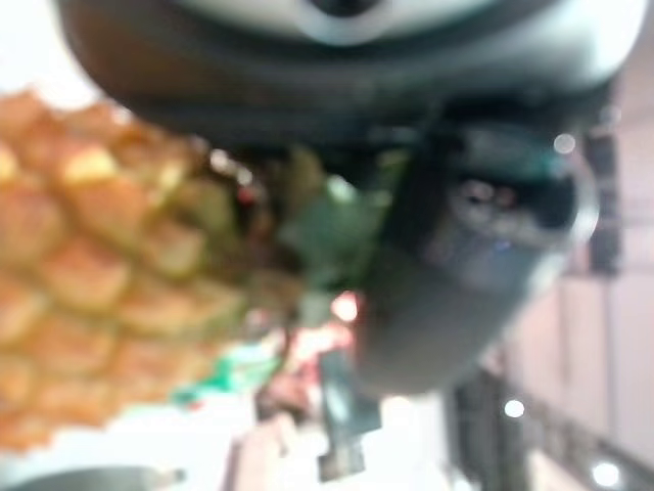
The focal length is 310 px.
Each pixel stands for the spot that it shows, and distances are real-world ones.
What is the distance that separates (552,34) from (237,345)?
8.8 centimetres

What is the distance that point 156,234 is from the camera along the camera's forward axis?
6.6 centimetres

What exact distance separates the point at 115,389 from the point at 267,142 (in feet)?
0.219

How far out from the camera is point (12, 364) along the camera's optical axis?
6.4 centimetres

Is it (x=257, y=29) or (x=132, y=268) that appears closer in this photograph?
(x=257, y=29)

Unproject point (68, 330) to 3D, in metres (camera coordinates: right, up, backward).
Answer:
(-0.058, -0.016, -0.065)

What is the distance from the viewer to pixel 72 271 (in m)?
0.062

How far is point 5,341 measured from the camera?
6.1 cm

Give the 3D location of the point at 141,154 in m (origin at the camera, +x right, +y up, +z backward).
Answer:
(-0.047, 0.024, -0.072)

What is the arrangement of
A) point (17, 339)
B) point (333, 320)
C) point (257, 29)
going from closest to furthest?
point (257, 29) → point (17, 339) → point (333, 320)

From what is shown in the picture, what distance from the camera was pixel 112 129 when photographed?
0.249ft

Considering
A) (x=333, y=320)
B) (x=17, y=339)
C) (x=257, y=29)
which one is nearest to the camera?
(x=257, y=29)

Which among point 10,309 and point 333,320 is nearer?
point 10,309

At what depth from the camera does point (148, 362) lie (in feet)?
0.239

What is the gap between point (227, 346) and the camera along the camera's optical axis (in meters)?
0.082

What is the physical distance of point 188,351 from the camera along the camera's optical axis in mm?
76

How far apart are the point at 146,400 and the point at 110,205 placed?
0.049m

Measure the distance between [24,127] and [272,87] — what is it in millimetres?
63

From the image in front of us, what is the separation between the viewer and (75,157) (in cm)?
6.7

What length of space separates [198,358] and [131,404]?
0.070 feet

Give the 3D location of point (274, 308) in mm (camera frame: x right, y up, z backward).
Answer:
(-18, -14, -82)

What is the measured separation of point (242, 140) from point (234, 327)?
0.045 metres

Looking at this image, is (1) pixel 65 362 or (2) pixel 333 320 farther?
(2) pixel 333 320
